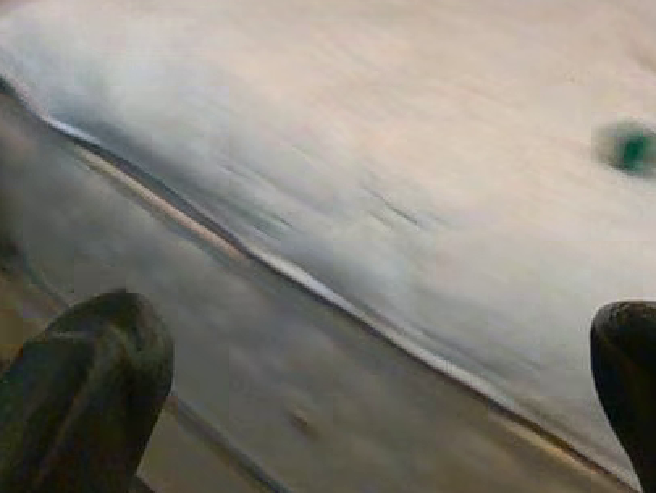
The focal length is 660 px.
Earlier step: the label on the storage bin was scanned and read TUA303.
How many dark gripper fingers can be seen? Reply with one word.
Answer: Two
Distance of the surface at (x=26, y=136) from the lens? No need to be exact. Reply in plain English.
Answer: Close to 66cm.
How far does the camera sit from the surface at (x=374, y=353)? No need to be exact. Reply in plain English.
Answer: I'd say 43cm.
How far from the camera would you say the point at (x=635, y=149) is? No need to be exact. Reply in plain English.
Answer: Estimated at 43cm.
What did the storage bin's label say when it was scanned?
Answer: The storage bin's label read TUA303.
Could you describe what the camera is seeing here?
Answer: The view is a blurry close-up of a pale, whitish surface with a shiny edge running diagonally down to the right, and a greyish area below it. Two dark, rounded gripper fingers poke in from the lower left and right. A small, blurred green spot sits on the pale area near the right side.
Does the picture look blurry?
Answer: Yes, it's quite blurry.
